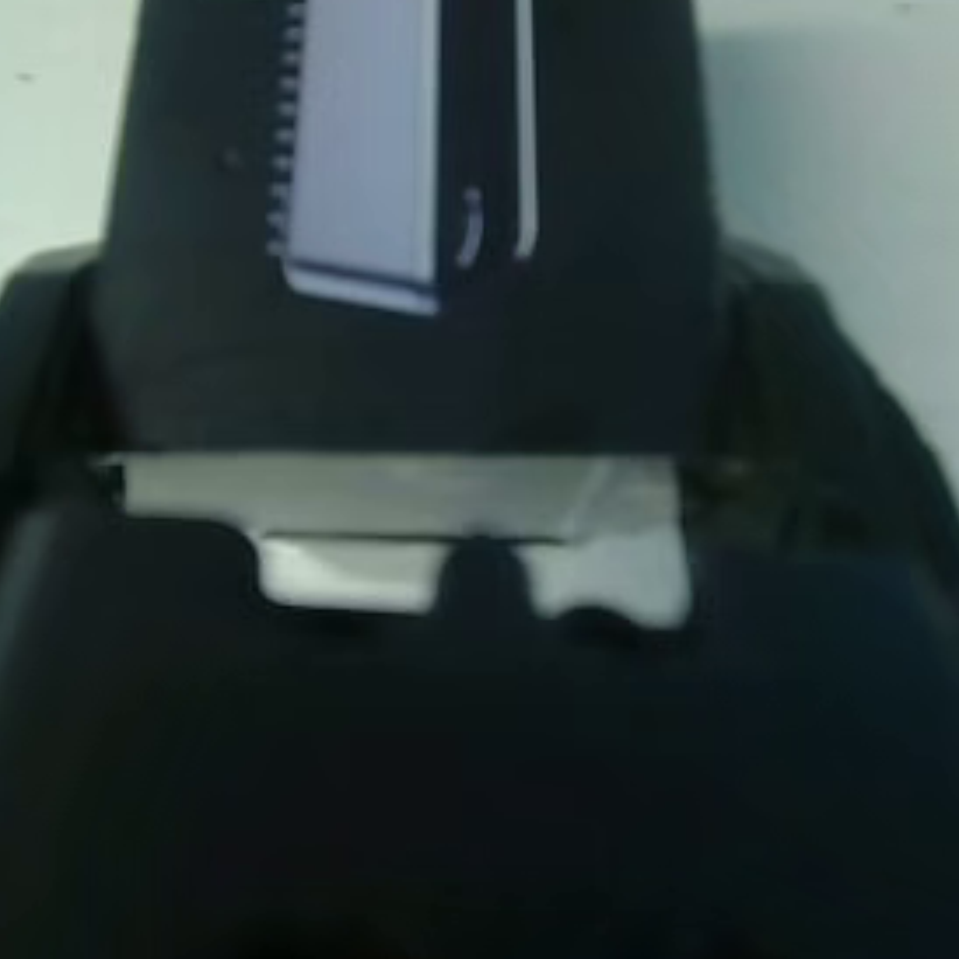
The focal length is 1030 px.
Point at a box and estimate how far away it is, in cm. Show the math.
Position in the image: (411, 190)
Edges: (140, 12), (689, 17)
Size in the image = sqrt((689 - 140)^2 + (17 - 12)^2) = 549 px
Physical size: about 5.6 cm
Distance from the camera = focal length * physical size / size in the image = 1030 * 5.6 / 549 = 10.5 cm
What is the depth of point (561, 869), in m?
0.044
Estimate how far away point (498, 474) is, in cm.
9.3
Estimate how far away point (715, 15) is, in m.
0.196
